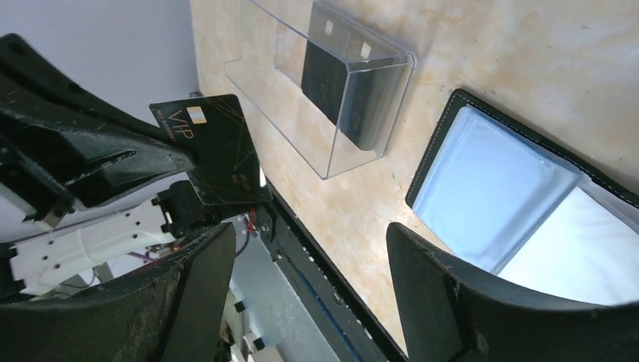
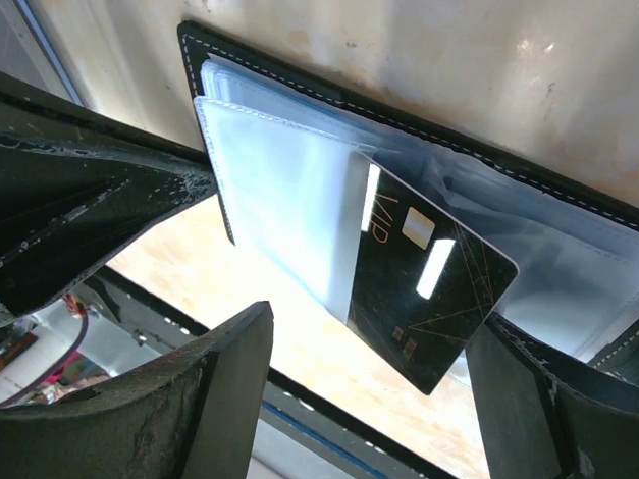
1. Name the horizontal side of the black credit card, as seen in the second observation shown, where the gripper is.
Left.
